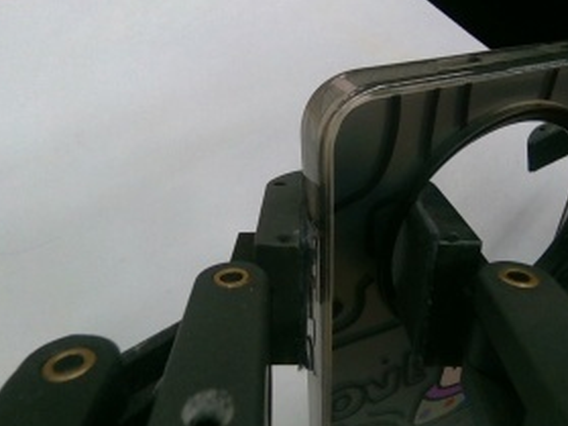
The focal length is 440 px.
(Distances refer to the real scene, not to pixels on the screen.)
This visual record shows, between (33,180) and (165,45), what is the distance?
142mm

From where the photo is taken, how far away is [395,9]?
0.45m

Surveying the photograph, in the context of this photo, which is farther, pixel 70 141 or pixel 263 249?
pixel 70 141

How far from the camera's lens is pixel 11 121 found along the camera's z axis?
255mm

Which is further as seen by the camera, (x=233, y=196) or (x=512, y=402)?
(x=233, y=196)

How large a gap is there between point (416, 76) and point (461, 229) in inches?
1.06

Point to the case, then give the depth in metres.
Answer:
(481, 113), 0.070 metres

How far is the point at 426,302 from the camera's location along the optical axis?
7.6cm

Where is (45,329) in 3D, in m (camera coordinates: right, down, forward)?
(-0.107, 0.052, 0.203)

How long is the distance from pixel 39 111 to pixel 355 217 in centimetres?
25.1

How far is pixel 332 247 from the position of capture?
0.08m

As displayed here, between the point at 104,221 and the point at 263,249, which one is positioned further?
the point at 104,221

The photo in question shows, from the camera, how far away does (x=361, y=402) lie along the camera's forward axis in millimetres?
97

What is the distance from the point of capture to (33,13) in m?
0.30

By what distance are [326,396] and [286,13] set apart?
36.5cm

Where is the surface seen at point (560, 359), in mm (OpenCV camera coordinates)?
(34, 18, 53)

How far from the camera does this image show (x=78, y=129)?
0.26 meters

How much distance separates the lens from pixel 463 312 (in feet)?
0.25
